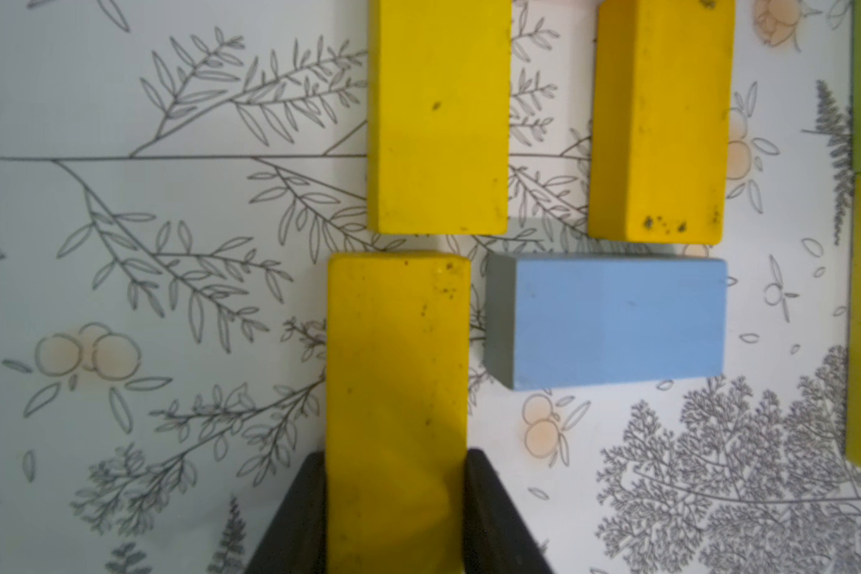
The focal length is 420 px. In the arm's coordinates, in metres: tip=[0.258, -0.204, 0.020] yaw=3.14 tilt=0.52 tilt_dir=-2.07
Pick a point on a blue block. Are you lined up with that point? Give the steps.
Blue block: pixel (587, 318)
Where the gripper would land: (388, 471)
Offset right in the picture: about 0.046 m
Offset up in the picture: about 0.032 m
Picture right, in the arm's axes = (cos(yaw), sin(yaw)) = (cos(3.14), sin(3.14)) = (-1.000, 0.002)
Picture up, in the arm's axes = (-sin(yaw), cos(yaw)) = (-0.002, -1.000)
Move = offset right * picture right + offset up * picture up = 0.046 * (-1.000, 0.002) + 0.032 * (-0.002, -1.000) = (-0.046, -0.032) m
Target = tip + move = (0.258, -0.204) + (-0.046, -0.032) = (0.212, -0.236) m
Distance to move = sqrt((-0.046)^2 + (-0.032)^2) = 0.056 m
Lined up (within 0.02 m)? 0.056 >= 0.02, so no
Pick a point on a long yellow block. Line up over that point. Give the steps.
Long yellow block: pixel (397, 382)
Where the gripper would land: (388, 471)
Offset right in the picture: about -0.001 m
Offset up in the picture: about 0.023 m
Picture right, in the arm's axes = (cos(yaw), sin(yaw)) = (cos(3.14), sin(3.14)) = (-1.000, 0.002)
Picture up, in the arm's axes = (-sin(yaw), cos(yaw)) = (-0.002, -1.000)
Move = offset right * picture right + offset up * picture up = -0.001 * (-1.000, 0.002) + 0.023 * (-0.002, -1.000) = (0.001, -0.023) m
Target = tip + move = (0.258, -0.204) + (0.001, -0.023) = (0.259, -0.227) m
Distance to move = sqrt(0.001^2 + (-0.023)^2) = 0.023 m
Lined up to begin with (within 0.02 m)? 0.023 >= 0.02, so no
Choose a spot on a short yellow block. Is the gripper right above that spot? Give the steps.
Short yellow block: pixel (665, 26)
Where the gripper would land: (388, 471)
Offset right in the picture: about 0.066 m
Offset up in the picture: about 0.097 m
Picture right, in the arm's axes = (cos(yaw), sin(yaw)) = (cos(3.14), sin(3.14)) = (-1.000, 0.002)
Picture up, in the arm's axes = (-sin(yaw), cos(yaw)) = (-0.002, -1.000)
Move = offset right * picture right + offset up * picture up = 0.066 * (-1.000, 0.002) + 0.097 * (-0.002, -1.000) = (-0.066, -0.097) m
Target = tip + move = (0.258, -0.204) + (-0.066, -0.097) = (0.192, -0.301) m
Distance to move = sqrt((-0.066)^2 + (-0.097)^2) = 0.117 m
Lined up (within 0.02 m)? 0.117 >= 0.02, so no
